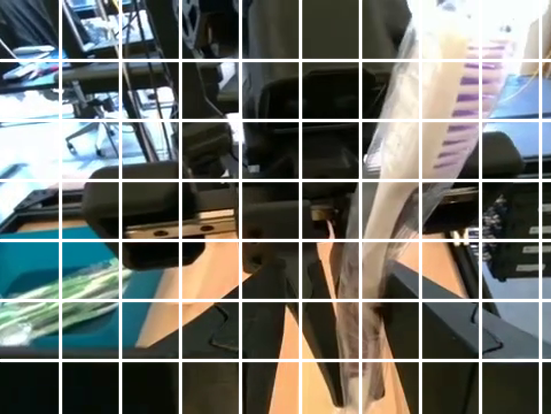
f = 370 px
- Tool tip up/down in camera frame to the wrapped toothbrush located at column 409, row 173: up
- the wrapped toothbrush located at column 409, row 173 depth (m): 0.08
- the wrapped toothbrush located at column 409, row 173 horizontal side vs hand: right
